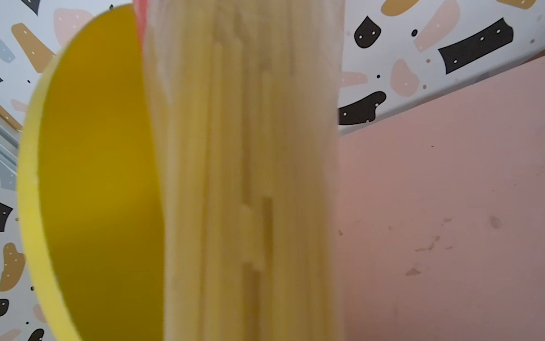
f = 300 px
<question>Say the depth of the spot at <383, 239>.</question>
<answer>~14.9 cm</answer>
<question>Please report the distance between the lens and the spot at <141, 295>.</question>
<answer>~9.3 cm</answer>
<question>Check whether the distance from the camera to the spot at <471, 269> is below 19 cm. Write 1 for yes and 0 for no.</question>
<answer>1</answer>
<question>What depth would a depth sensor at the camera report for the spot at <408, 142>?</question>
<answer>~19.4 cm</answer>
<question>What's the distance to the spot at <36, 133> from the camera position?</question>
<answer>~8.6 cm</answer>
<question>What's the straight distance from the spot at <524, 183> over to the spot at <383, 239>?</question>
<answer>~6.3 cm</answer>
